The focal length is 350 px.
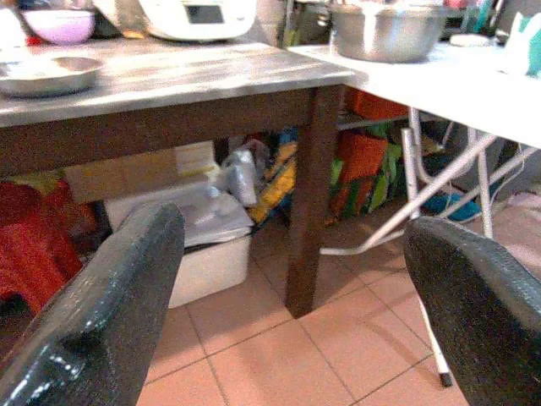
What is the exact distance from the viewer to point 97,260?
0.068 m

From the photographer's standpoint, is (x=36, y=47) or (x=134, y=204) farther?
(x=134, y=204)

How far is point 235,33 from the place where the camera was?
84.7 centimetres

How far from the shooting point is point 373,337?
97.2 centimetres

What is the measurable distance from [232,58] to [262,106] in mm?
201

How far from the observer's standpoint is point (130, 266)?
0.219 ft

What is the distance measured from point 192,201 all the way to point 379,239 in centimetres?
57.3

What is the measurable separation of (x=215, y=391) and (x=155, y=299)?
0.894 meters

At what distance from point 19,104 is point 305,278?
2.400ft

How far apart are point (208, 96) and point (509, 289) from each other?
0.501 m

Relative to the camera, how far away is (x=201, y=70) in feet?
2.020

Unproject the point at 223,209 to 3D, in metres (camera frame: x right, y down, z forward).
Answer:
(-0.144, 0.018, 1.011)

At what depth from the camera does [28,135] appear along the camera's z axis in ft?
1.427

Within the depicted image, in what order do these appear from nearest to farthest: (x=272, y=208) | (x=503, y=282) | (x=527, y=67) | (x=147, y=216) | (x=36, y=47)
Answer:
(x=503, y=282) → (x=147, y=216) → (x=527, y=67) → (x=36, y=47) → (x=272, y=208)

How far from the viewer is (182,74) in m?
0.588

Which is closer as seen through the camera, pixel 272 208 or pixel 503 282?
pixel 503 282

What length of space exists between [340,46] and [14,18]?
73.9cm

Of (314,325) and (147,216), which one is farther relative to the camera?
(314,325)

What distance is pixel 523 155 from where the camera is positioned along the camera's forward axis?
1052mm

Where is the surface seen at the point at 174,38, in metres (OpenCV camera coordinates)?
(-0.232, -0.388, 0.811)

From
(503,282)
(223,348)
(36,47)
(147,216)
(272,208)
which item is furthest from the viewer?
(272,208)

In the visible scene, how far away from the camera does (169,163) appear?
1.048 m

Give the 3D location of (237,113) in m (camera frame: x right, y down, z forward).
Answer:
(-0.058, -0.146, 0.564)
